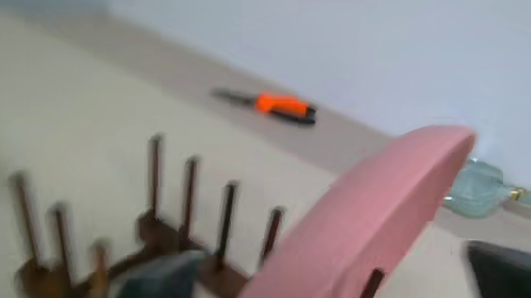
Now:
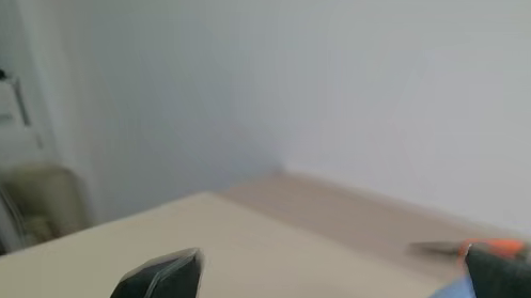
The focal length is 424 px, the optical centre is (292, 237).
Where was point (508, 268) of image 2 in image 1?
on the gripper
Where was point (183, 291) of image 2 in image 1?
on the gripper
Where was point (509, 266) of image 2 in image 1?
on the gripper
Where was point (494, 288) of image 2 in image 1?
on the gripper
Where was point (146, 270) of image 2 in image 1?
on the gripper
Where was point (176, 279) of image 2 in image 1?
on the gripper
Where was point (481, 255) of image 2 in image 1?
on the gripper
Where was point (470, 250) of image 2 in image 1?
on the gripper
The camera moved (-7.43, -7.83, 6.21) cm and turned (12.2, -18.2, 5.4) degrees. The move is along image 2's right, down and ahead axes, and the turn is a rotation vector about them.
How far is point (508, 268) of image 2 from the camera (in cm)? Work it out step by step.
Same point in image 1: it moves with the camera, so can't triangulate
Depth ~ 8.3 cm
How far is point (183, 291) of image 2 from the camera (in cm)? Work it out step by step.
Same point in image 1: it moves with the camera, so can't triangulate
Depth ~ 8.5 cm
